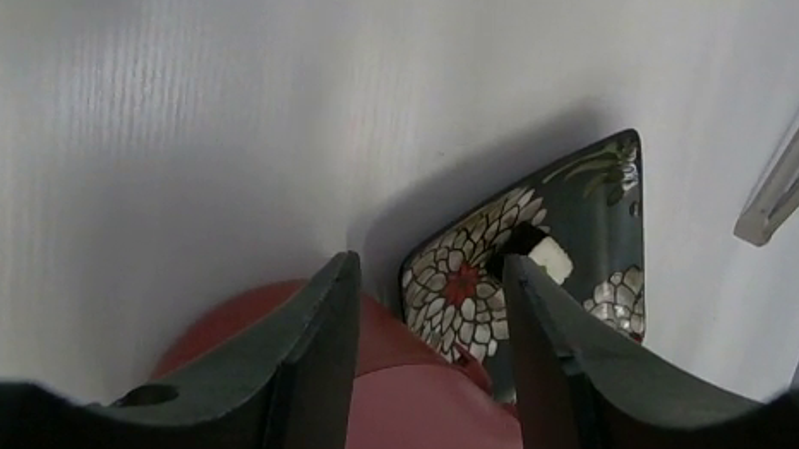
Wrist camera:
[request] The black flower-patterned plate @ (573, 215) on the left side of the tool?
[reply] No
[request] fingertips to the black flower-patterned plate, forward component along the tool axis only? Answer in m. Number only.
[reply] 0.175
